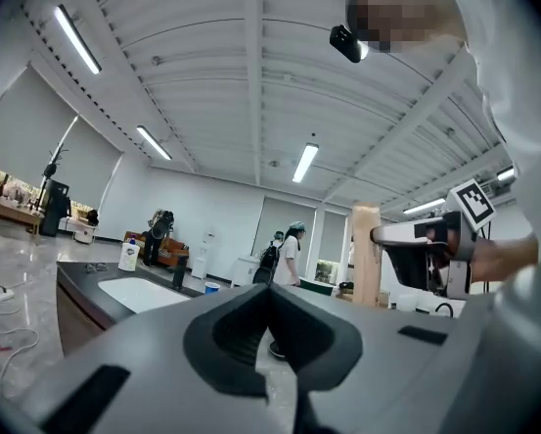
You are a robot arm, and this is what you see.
> Figure out whether the spot at (253,138) or the spot at (298,113) is nearer the camera.
the spot at (298,113)
> Figure out whether the spot at (147,131) or the spot at (247,199) is nearer the camera.
the spot at (147,131)
> Figure out whether the spot at (157,265) or the spot at (275,186) is nearer the camera.
the spot at (157,265)
> how far apart the spot at (157,265) and the spot at (298,113)
about 4.21 metres
> Say the depth of the spot at (155,283).
about 0.62 metres
